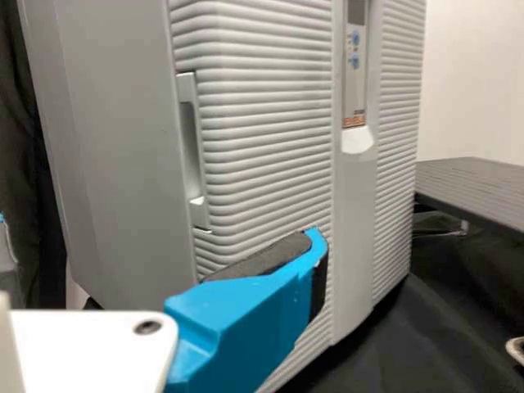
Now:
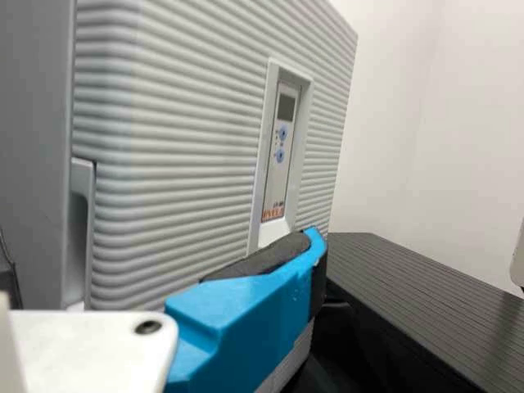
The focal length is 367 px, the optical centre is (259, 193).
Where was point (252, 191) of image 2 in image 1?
[331, 97]
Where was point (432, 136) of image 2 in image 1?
out of view
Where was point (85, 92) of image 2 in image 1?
[178, 12]
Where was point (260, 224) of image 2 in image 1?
[343, 131]
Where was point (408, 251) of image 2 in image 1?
[516, 167]
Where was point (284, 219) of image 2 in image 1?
[366, 127]
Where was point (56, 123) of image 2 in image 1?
[160, 49]
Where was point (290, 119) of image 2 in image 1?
[362, 23]
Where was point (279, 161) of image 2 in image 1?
[355, 67]
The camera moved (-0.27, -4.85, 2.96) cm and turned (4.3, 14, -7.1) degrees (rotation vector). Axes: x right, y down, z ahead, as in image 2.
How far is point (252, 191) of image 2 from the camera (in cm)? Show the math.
Match in image 1: (331, 97)
Lens distortion: small
Without the rotation = (331, 97) rotated by (-4.3, -14, 7.1) degrees = (249, 131)
Parallax in y = 131 - 191 = -60 px
Pixels from centre = 131 - 193 = -62 px
Depth = (focal length * move down - pixels from centre * move ahead) / parallax = (367 * (-4.85) - (-62) * 2.96) / (-60) = (-1779.95 - (-183.52)) / (-60) = -1596.43 / (-60) = 26.6 cm
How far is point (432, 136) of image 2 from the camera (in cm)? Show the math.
Match in image 1: out of view, so can't triangulate
Depth ~ 82.9 cm
